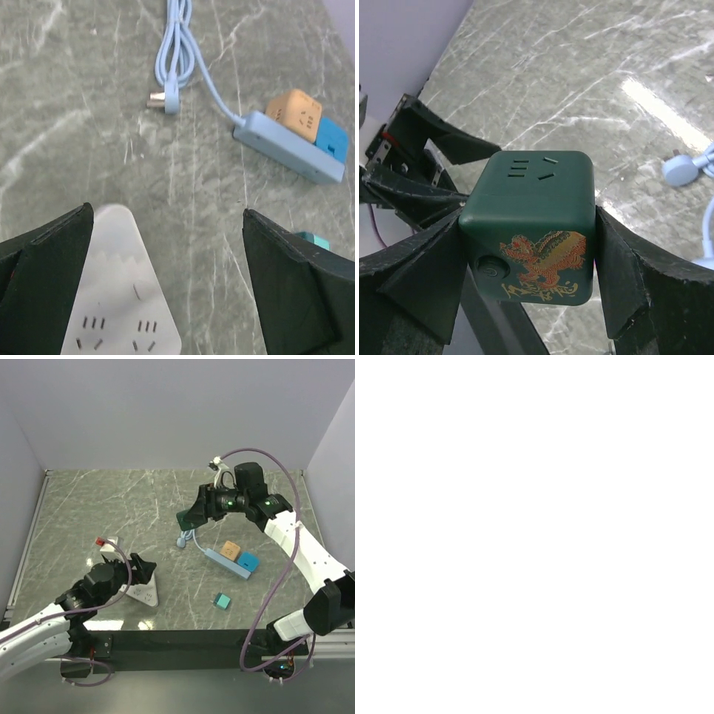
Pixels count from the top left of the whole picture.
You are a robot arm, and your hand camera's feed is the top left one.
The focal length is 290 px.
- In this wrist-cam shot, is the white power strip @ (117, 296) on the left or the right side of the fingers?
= left
